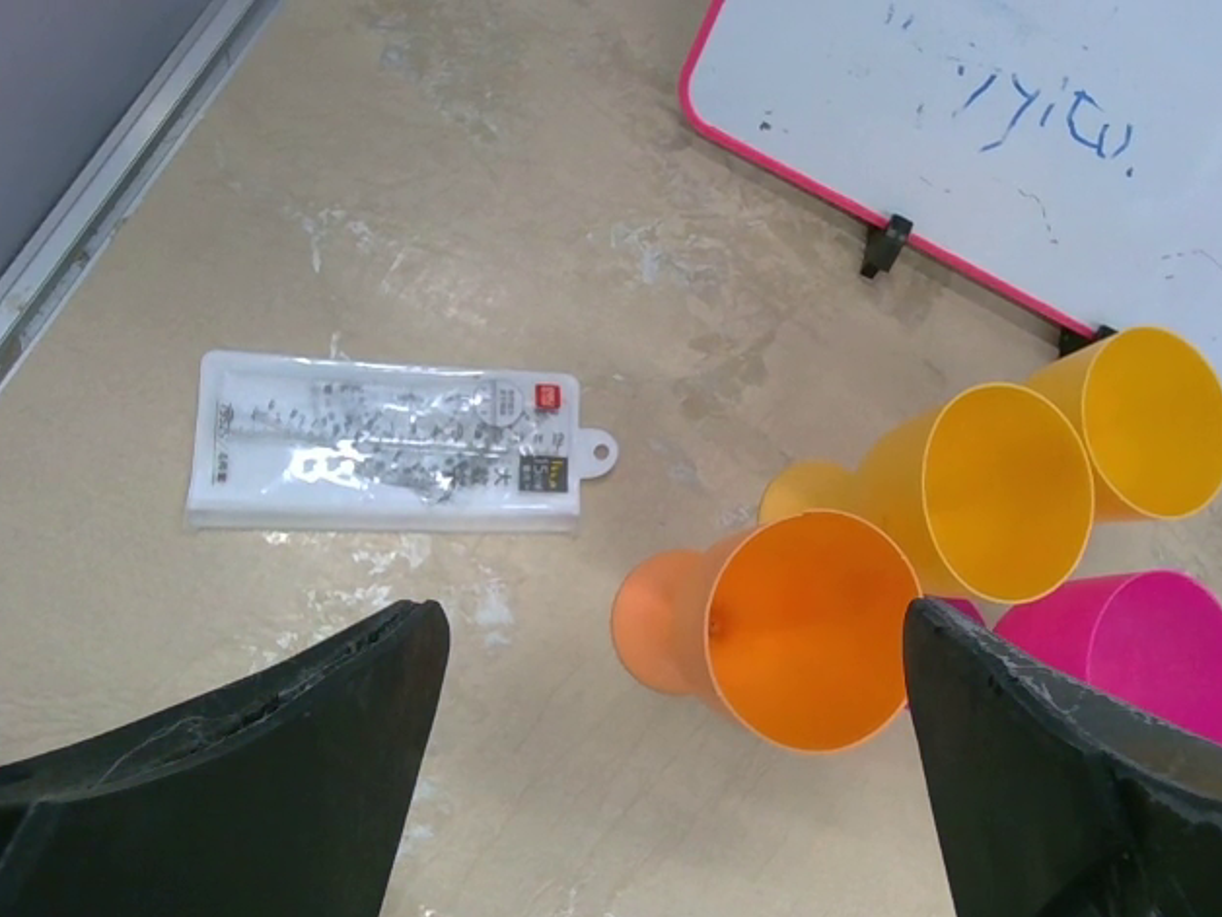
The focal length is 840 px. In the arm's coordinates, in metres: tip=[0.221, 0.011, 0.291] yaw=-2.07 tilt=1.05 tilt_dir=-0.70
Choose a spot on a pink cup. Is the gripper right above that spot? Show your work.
Pink cup: at (1129, 631)
Going straight down, the gripper lands at: (506, 624)
Gap right in the image ~ 0.267 m
Gap up in the image ~ -0.003 m
Image right, in the arm's axes = (cos(yaw), sin(yaw)) = (cos(-2.07), sin(-2.07)) = (-0.479, -0.878)
Image up, in the arm's axes = (-sin(yaw), cos(yaw)) = (0.878, -0.479)
Move = gap right * image right + gap up * image up = 0.267 * (-0.479, -0.878) + (-0.003) * (0.878, -0.479) = (-0.131, -0.233) m
Target = tip + move = (0.221, 0.011) + (-0.131, -0.233) = (0.090, -0.222) m
Length of the move = sqrt((-0.131)**2 + (-0.233)**2) = 0.267 m
Lined up (within 0.02 m)? 0.267 >= 0.02, so no
